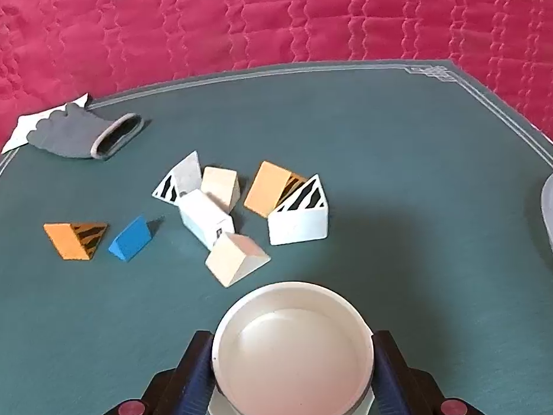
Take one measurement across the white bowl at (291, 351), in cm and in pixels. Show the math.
True size ~ 5.0 cm
Edges: (212, 356), (372, 356)
Size in pixels = 372 - 212 = 160 px
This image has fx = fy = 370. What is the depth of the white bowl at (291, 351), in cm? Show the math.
Depth = focal length * true size / size in pixels = 370 * 5.0 / 160 = 11.6 cm
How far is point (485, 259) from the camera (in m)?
0.252
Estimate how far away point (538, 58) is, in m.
0.589
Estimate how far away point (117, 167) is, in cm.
35.7
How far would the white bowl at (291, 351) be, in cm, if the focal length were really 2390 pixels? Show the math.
Depth = focal length * true size / size in pixels = 2390 * 5.0 / 160 = 74.7 cm
